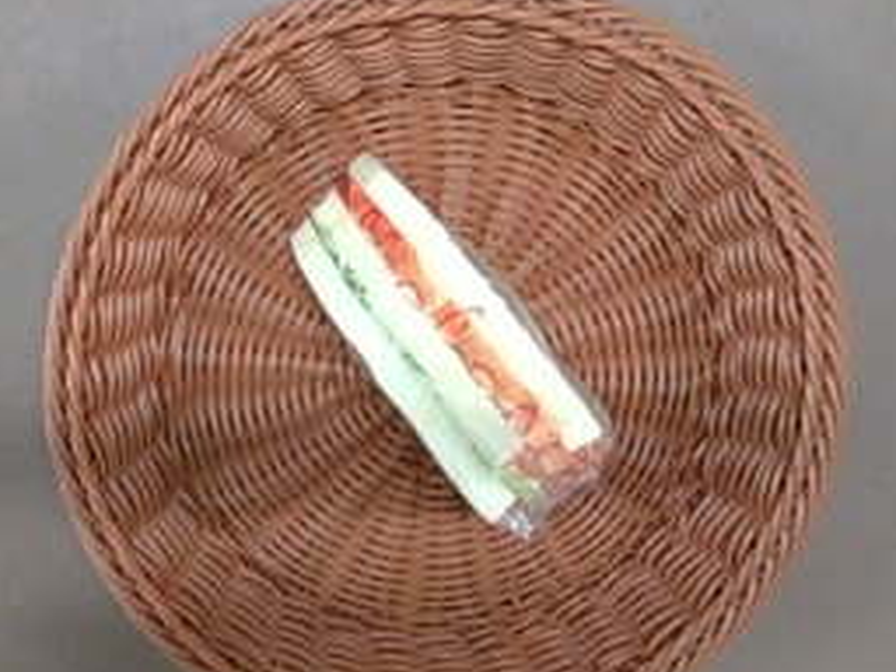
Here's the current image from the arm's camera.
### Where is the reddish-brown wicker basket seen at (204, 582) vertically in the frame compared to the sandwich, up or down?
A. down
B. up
A

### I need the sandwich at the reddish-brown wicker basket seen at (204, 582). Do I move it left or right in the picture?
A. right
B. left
B

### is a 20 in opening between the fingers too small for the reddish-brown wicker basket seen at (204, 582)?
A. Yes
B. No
B

